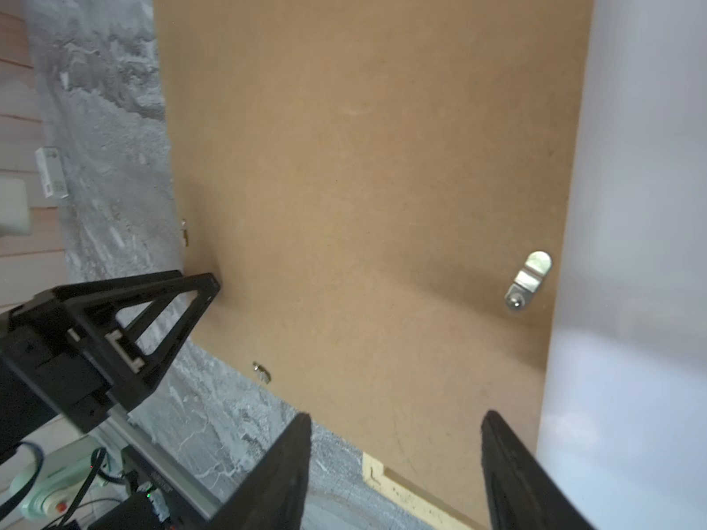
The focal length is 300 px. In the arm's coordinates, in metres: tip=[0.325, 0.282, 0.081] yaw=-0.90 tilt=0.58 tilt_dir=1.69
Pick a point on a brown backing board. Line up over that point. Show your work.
Brown backing board: at (373, 126)
Where the gripper would land: (448, 353)
Offset right in the picture ≈ -0.036 m
Offset up in the picture ≈ 0.099 m
Picture right, in the arm's axes = (cos(yaw), sin(yaw)) = (cos(-0.90), sin(-0.90)) = (0.622, -0.783)
Picture up, in the arm's axes = (-sin(yaw), cos(yaw)) = (0.783, 0.622)
Move = offset right × picture right + offset up × picture up = -0.036 × (0.622, -0.783) + 0.099 × (0.783, 0.622) = (0.055, 0.090) m
Target = tip + move = (0.325, 0.282) + (0.055, 0.090) = (0.380, 0.372) m
Length of the move = √(0.055² + 0.090²) = 0.105 m
Already lined up (within 0.02 m)? 0.105 ≥ 0.02, so no
